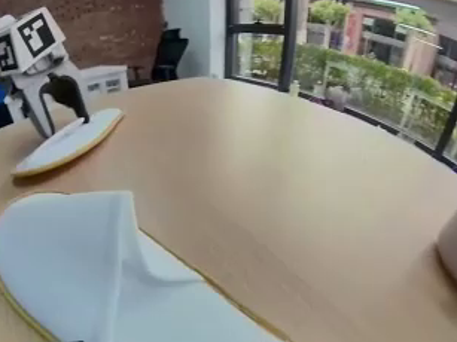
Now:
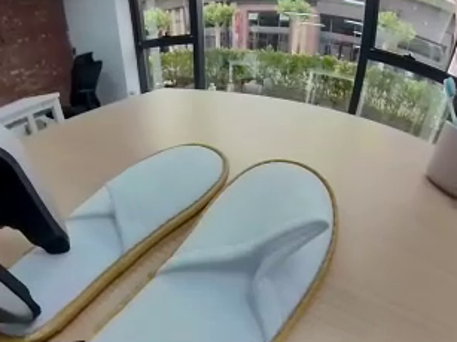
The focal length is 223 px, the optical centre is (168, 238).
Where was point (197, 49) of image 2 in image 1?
[287, 43]
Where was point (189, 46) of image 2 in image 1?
[282, 38]
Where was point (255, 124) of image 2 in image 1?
[227, 125]
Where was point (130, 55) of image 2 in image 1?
[218, 38]
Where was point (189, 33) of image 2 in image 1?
[283, 24]
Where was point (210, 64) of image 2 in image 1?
[305, 61]
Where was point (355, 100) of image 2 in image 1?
[446, 134]
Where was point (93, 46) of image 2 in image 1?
[182, 23]
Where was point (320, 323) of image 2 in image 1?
out of view
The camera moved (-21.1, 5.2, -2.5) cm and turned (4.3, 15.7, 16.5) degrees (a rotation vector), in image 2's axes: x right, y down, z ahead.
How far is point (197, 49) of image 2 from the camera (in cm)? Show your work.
Same point in image 1: (287, 43)
Lens distortion: too large to triangulate
Depth by eye ≈ 200.5 cm
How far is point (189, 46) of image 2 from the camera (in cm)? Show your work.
Same point in image 1: (282, 38)
Lens distortion: too large to triangulate
Depth by eye ≈ 211.1 cm
